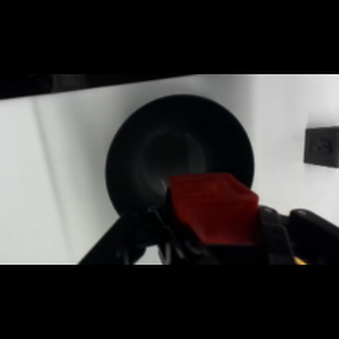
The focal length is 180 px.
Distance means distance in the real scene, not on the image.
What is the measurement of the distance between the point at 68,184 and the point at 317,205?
1.340 ft

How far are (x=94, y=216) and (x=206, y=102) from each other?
0.723 ft

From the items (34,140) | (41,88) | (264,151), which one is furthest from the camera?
(41,88)

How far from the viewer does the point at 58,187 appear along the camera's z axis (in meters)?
0.256

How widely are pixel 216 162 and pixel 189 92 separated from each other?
10.7cm

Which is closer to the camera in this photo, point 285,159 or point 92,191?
point 92,191

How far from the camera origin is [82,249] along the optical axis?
27.5cm

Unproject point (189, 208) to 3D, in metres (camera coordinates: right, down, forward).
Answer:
(0.011, 0.021, 0.104)

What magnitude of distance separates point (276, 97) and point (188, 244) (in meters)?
0.290

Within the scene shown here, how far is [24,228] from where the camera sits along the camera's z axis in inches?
10.17

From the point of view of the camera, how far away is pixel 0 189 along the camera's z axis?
0.246 metres

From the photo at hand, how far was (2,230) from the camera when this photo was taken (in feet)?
0.835

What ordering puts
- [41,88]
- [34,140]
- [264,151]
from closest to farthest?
1. [34,140]
2. [264,151]
3. [41,88]

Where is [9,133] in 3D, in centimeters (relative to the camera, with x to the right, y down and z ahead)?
(-20.7, -4.9, 23.6)

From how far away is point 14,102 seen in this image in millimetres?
231

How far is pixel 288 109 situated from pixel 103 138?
0.282m

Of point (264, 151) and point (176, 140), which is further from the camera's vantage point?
point (264, 151)

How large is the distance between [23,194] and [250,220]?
0.939ft

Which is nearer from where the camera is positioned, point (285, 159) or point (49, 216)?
point (49, 216)

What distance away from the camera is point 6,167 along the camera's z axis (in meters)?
0.242

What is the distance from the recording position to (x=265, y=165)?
295mm

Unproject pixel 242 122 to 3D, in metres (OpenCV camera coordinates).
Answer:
(0.110, -0.076, 0.278)

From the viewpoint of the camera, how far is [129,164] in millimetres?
249
